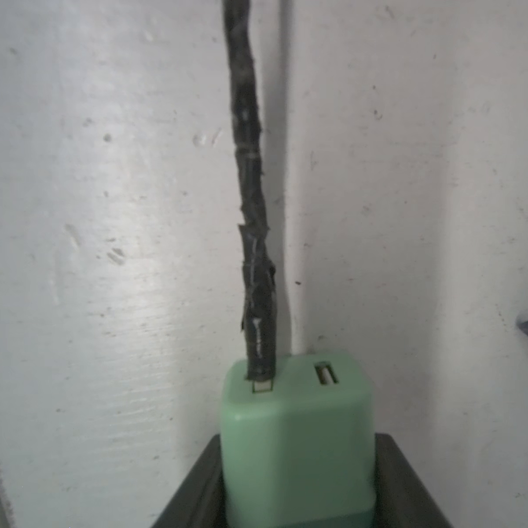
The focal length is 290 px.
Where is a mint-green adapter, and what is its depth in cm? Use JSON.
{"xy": [296, 441], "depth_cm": 6.9}
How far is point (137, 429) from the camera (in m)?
0.091
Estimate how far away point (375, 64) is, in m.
0.081
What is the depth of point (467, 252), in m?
0.100
